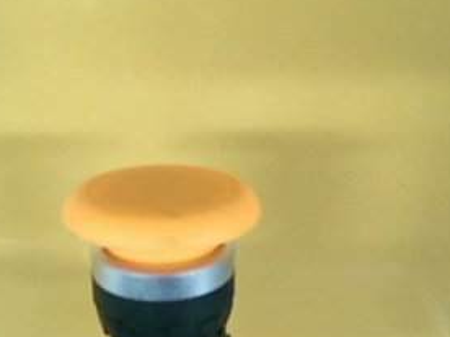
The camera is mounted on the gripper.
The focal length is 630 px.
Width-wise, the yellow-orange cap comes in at 4.3 cm.
